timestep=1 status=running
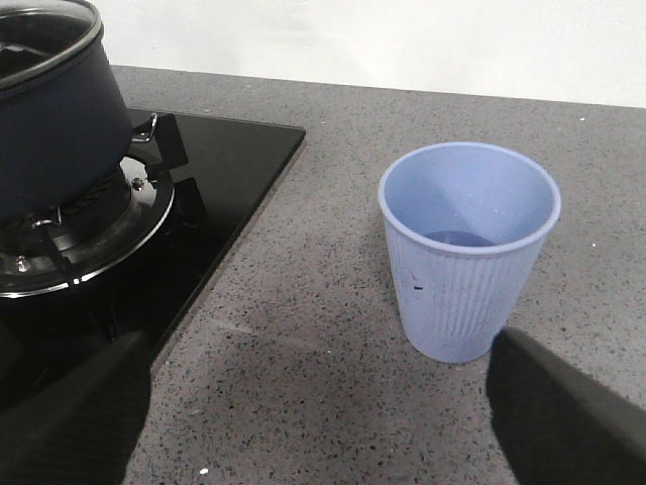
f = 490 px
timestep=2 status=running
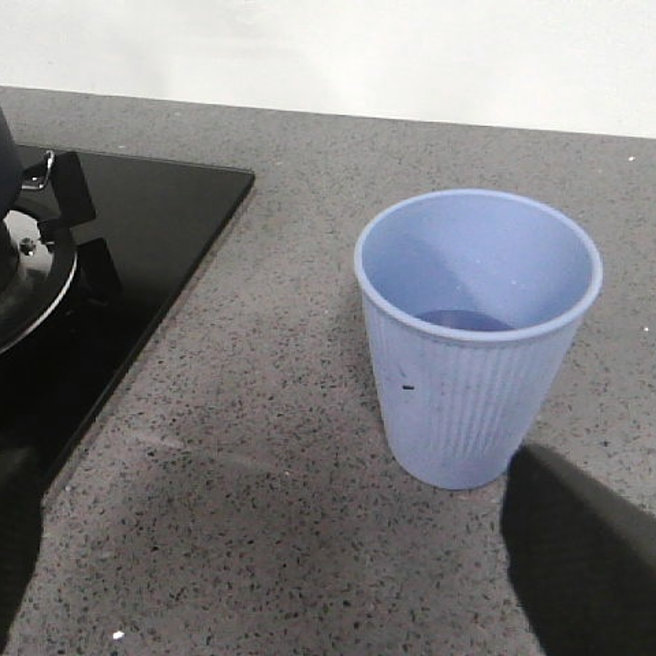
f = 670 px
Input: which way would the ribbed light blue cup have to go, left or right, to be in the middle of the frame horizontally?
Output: Left.
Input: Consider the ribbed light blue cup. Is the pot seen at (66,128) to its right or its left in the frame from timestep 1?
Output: Left.
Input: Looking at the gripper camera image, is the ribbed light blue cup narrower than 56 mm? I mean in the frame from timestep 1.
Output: No.
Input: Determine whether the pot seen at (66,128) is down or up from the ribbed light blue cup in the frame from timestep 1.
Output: Up.
